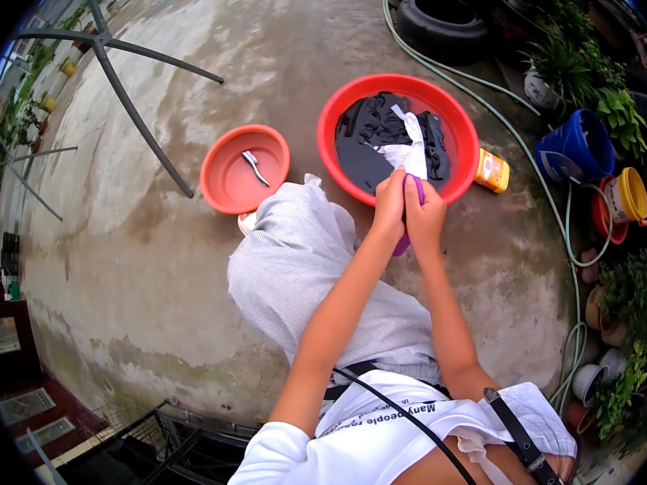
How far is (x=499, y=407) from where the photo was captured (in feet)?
0.484

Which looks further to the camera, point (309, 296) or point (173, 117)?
point (173, 117)

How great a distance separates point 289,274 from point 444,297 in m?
0.234

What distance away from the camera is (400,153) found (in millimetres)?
839

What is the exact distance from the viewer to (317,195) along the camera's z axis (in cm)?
50.4

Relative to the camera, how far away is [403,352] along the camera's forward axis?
368mm

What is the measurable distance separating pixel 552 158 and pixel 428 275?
3.484ft

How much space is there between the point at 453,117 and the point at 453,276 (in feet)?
2.009

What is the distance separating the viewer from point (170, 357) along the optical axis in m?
0.972

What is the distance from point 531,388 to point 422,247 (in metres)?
0.254

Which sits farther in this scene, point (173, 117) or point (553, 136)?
point (173, 117)

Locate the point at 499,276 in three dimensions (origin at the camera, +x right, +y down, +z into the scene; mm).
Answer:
(711, 140, 820)

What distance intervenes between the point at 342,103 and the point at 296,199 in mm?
578

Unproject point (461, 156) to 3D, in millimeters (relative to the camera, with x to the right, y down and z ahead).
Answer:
(502, -317, 768)

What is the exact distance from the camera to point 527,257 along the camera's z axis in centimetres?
81.3

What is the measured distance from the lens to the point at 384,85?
824 mm

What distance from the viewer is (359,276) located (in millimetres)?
332

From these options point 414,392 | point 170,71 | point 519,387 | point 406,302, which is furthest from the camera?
point 170,71

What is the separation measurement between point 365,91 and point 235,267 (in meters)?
0.837

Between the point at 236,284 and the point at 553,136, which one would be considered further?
the point at 553,136

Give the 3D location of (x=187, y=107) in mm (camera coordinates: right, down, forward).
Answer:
(-783, -759, 1103)

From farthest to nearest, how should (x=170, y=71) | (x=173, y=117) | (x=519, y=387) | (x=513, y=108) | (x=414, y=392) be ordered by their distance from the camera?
(x=170, y=71), (x=173, y=117), (x=513, y=108), (x=414, y=392), (x=519, y=387)

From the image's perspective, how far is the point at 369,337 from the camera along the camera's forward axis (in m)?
0.375
